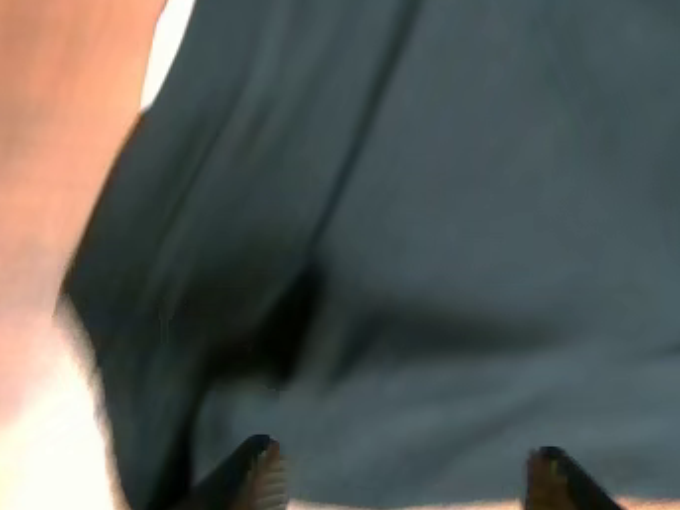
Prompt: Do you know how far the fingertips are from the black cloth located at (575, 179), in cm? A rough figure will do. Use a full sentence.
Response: The distance from the fingertips to the black cloth located at (575, 179) is 15 centimeters.

